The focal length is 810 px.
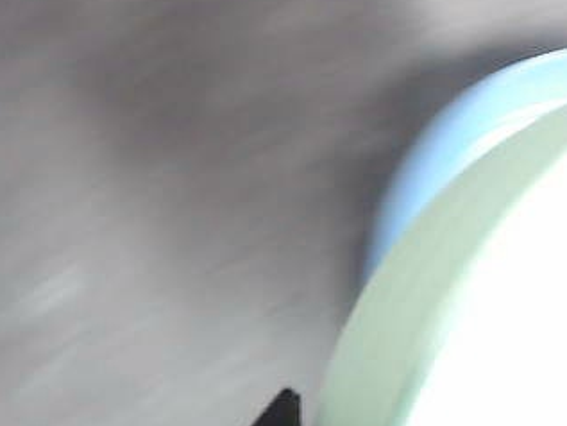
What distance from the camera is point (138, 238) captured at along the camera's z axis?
285 mm

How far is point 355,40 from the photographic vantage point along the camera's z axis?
1.049 feet

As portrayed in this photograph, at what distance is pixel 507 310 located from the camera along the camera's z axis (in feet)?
0.474

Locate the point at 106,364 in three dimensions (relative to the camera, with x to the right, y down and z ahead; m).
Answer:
(-0.060, 0.051, 0.277)

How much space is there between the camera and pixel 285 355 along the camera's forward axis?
11.67 inches

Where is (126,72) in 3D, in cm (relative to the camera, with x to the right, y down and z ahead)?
(-5.5, -5.0, 29.0)

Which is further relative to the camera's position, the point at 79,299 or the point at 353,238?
the point at 353,238

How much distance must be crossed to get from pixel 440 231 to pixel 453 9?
0.851 ft

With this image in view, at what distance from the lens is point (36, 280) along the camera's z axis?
27.3cm

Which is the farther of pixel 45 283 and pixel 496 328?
pixel 45 283

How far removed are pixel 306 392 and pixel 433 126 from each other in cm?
11.0

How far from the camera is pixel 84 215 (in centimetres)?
28.0

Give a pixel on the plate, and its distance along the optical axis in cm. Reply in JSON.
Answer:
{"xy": [483, 127], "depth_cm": 32.0}

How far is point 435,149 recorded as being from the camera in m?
0.304

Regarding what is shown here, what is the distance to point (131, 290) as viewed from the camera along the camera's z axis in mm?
282

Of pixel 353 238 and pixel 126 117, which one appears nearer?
pixel 126 117

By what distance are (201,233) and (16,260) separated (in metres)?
0.062

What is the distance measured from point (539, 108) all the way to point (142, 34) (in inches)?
6.34
